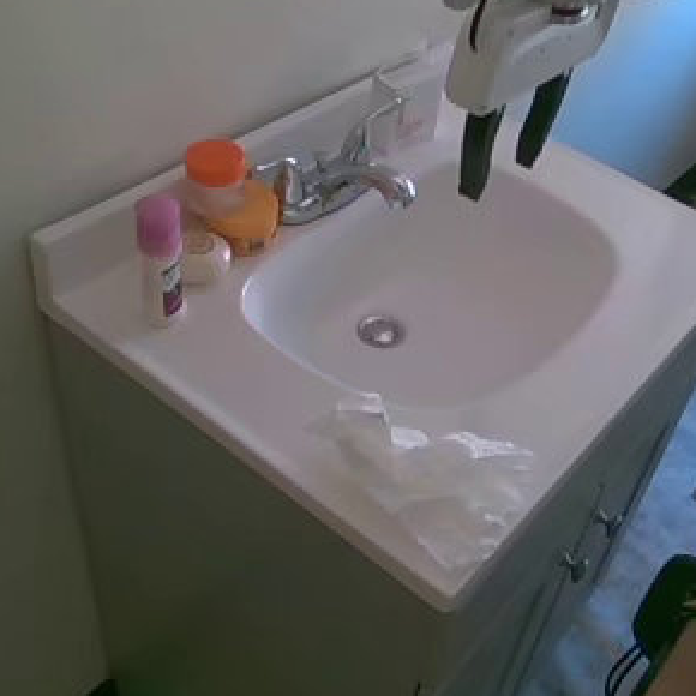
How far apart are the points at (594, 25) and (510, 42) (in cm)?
14.2
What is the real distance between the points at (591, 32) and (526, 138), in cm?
10.6
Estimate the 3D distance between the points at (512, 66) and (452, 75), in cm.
4.6
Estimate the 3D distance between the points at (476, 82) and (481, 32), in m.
0.035
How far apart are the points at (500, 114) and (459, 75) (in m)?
0.066
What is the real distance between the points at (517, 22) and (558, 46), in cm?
8.7
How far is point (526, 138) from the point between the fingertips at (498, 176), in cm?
4.7
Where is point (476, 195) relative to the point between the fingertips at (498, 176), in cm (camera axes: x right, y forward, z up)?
-2.1, -3.8, -2.2
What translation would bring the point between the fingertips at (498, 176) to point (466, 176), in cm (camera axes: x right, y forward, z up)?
-3.0, -4.4, -0.7
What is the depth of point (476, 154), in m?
0.762
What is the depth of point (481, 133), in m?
0.745
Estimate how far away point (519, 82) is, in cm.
71.9
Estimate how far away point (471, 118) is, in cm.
74.3
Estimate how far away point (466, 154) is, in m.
0.769
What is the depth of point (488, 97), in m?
0.688
